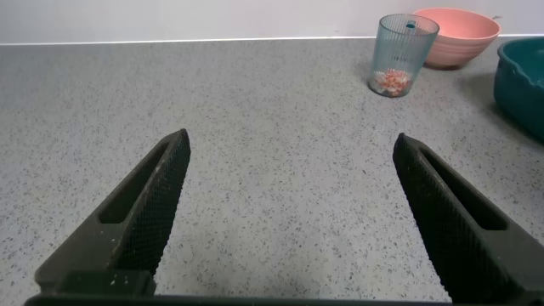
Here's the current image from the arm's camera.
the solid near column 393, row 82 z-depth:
44.0 cm
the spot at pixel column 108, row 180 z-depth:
34.5 cm
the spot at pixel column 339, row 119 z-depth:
42.3 cm
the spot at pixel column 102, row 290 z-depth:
5.8 cm
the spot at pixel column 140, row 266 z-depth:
7.6 cm
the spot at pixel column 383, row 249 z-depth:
27.6 cm
